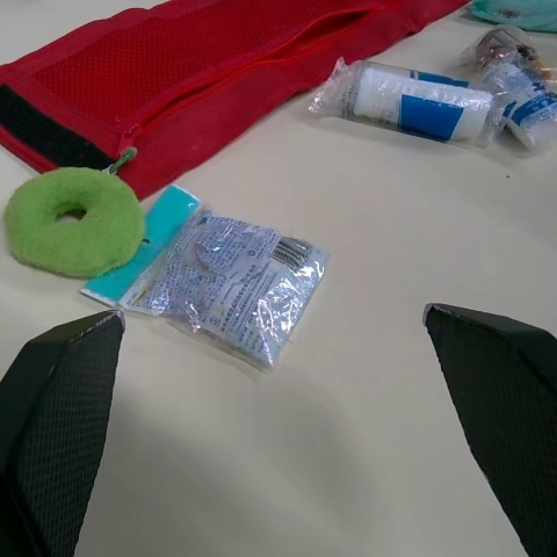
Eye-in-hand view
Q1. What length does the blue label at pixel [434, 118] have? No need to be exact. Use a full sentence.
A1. Tip to tip, the blue label at pixel [434, 118] measures about 3 centimetres.

